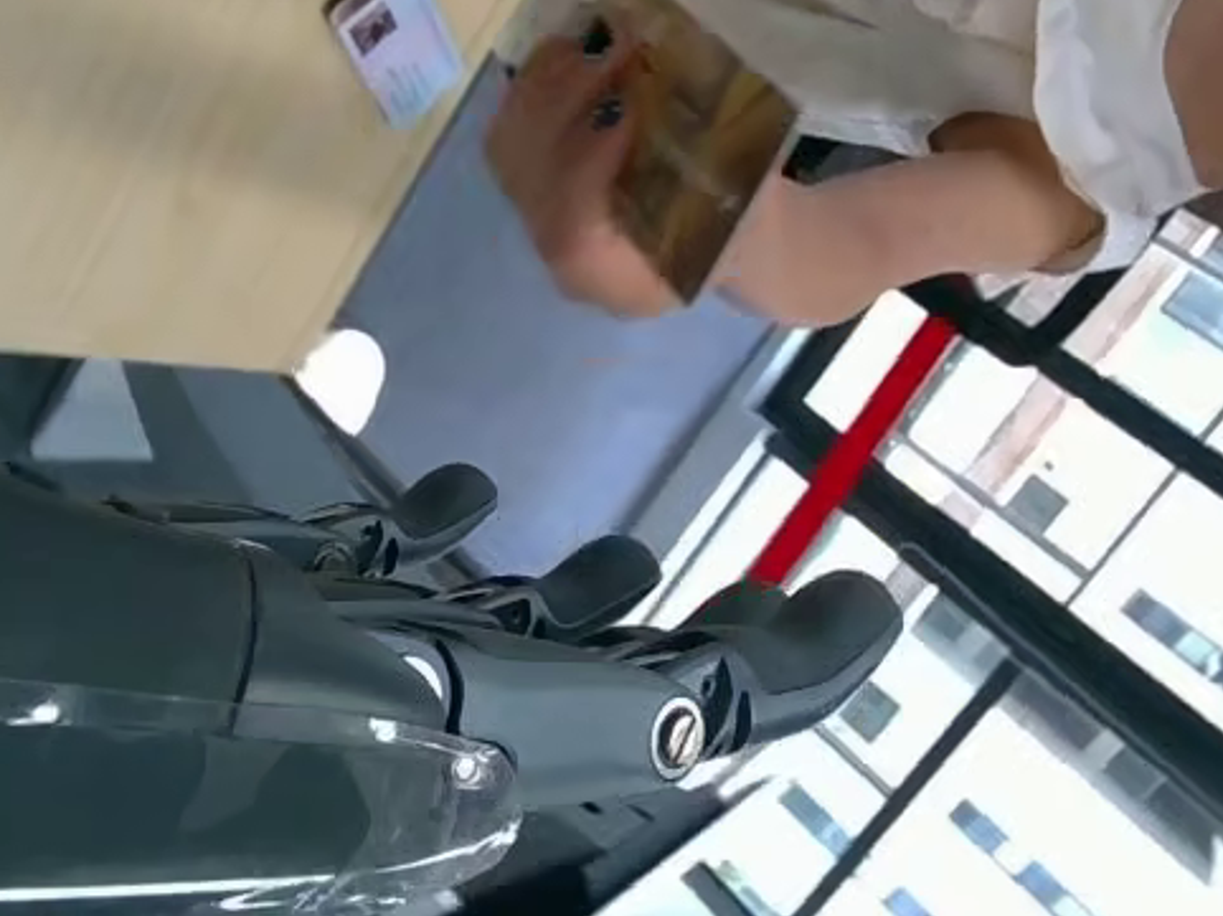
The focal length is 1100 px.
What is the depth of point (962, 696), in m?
3.352
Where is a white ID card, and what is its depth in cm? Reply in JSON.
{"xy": [386, 13], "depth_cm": 55.0}
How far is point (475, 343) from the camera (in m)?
2.361
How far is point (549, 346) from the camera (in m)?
2.590
